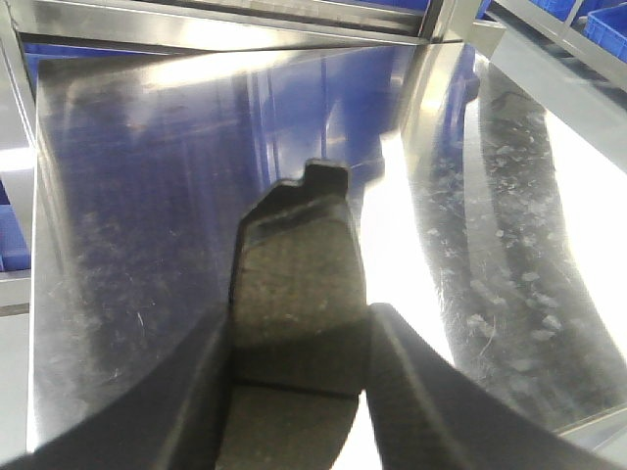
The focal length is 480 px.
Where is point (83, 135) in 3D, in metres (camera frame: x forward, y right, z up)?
(0.480, -0.214, 0.077)

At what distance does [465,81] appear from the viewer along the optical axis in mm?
671

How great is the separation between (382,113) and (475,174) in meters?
0.138

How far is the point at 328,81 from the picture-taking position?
2.050 feet

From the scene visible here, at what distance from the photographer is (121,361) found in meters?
0.314

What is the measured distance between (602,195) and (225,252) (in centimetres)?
40.3

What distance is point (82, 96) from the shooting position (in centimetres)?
52.7

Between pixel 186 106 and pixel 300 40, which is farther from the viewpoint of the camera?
pixel 300 40

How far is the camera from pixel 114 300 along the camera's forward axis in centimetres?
34.8

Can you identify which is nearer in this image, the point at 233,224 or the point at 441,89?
the point at 233,224

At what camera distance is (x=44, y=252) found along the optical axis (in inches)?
14.62

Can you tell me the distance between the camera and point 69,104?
0.514 m

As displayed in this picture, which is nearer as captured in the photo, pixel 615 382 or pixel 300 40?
pixel 615 382

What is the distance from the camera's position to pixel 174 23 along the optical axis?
1.948 ft

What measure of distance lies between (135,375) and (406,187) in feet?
1.000

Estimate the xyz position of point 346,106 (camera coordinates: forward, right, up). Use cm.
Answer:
(58.6, 5.5, 13.1)

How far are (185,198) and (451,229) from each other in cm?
24.6

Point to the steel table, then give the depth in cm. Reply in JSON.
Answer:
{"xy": [128, 196], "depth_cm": 42.7}
